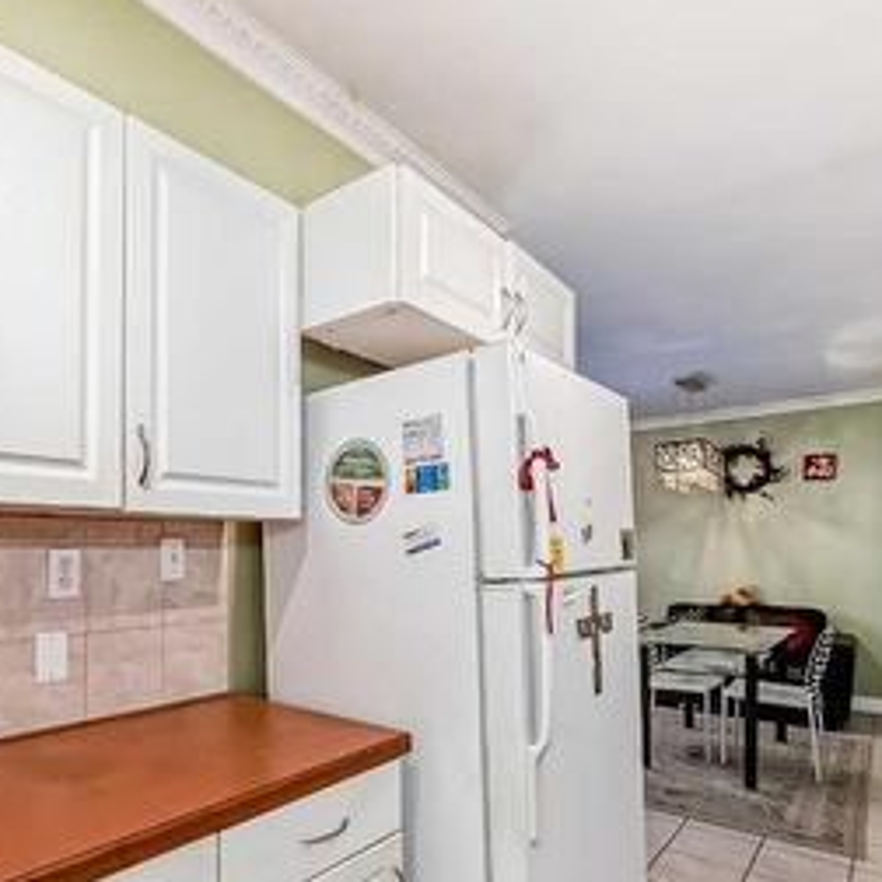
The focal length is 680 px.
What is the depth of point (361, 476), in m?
1.597
